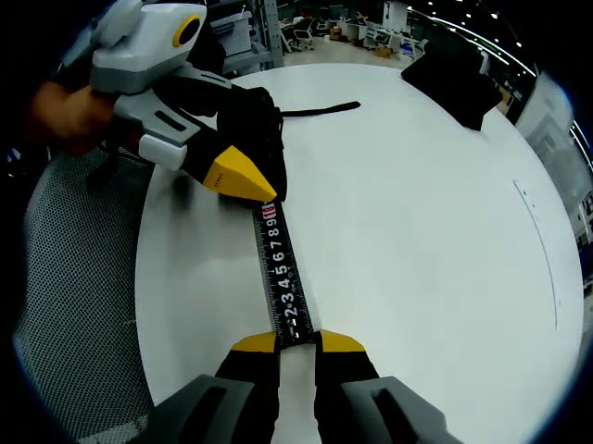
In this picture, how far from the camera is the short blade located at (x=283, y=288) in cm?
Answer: 11.7 cm
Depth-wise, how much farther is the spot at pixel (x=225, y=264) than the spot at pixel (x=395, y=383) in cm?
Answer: 10.4 cm
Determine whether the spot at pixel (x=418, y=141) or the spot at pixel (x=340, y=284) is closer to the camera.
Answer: the spot at pixel (x=340, y=284)
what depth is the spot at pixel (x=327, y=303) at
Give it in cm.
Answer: 13.5 cm
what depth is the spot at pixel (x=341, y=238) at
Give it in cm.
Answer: 15.5 cm
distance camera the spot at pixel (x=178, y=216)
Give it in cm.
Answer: 17.7 cm
